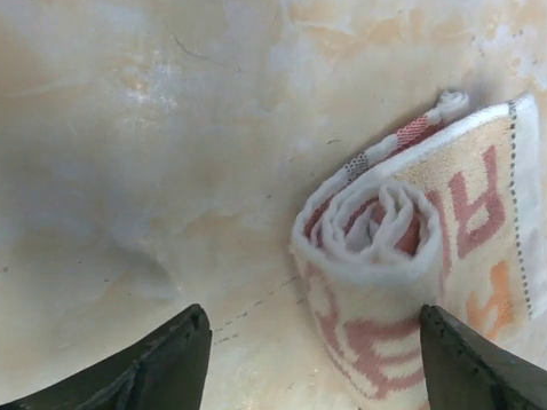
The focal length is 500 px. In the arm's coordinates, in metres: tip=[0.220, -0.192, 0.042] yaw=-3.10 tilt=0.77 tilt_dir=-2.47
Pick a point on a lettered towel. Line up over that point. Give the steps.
Lettered towel: pixel (414, 230)
Spot straight below the gripper: (253, 276)
Gap right in the picture ≈ 0.043 m
Gap up in the picture ≈ 0.017 m
Picture right, in the arm's axes = (cos(yaw), sin(yaw)) = (cos(-3.10), sin(-3.10)) = (-0.999, -0.042)
Picture up, in the arm's axes = (-sin(yaw), cos(yaw)) = (0.042, -0.999)
Move = gap right × picture right + gap up × picture up = 0.043 × (-0.999, -0.042) + 0.017 × (0.042, -0.999) = (-0.042, -0.019) m
Goal = tip + move = (0.220, -0.192) + (-0.042, -0.019) = (0.178, -0.211) m
Distance to move = √((-0.042)² + (-0.019)²) = 0.046 m
Already lined up (within 0.02 m)? 0.046 ≥ 0.02, so no
